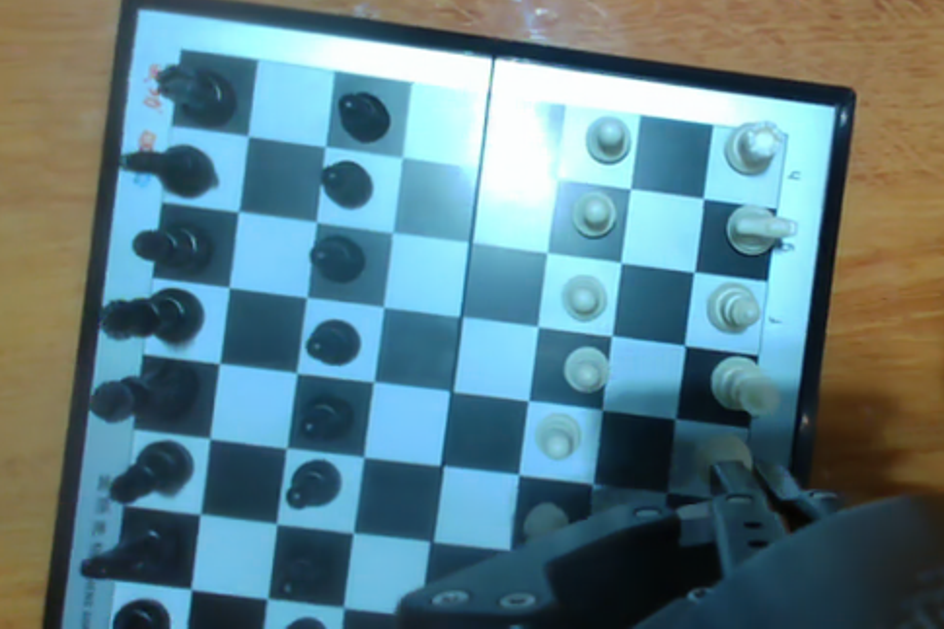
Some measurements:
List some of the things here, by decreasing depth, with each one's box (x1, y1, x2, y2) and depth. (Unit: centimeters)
- white chess piece: [707, 282, 761, 333]; 26.3 cm
- white chess piece: [563, 275, 607, 321]; 26.2 cm
- white chess piece: [572, 191, 617, 238]; 26.0 cm
- white chess piece: [586, 117, 631, 164]; 26.0 cm
- black chess piece: [306, 319, 360, 366]; 25.9 cm
- black chess piece: [109, 440, 193, 504]; 25.8 cm
- black chess piece: [321, 162, 374, 208]; 25.8 cm
- white chess piece: [710, 356, 781, 417]; 25.7 cm
- black chess piece: [286, 460, 341, 510]; 25.7 cm
- black chess piece: [311, 236, 366, 282]; 25.5 cm
- white chess piece: [564, 347, 609, 393]; 25.5 cm
- black chess piece: [339, 92, 391, 144]; 25.4 cm
- white chess piece: [535, 413, 582, 460]; 25.4 cm
- black chess piece: [90, 362, 199, 423]; 25.3 cm
- black chess piece: [121, 146, 218, 199]; 25.2 cm
- black chess piece: [101, 288, 204, 343]; 25.2 cm
- white chess piece: [724, 123, 782, 175]; 25.0 cm
- black chess piece: [156, 64, 237, 127]; 24.8 cm
- white chess piece: [726, 204, 798, 255]; 24.4 cm

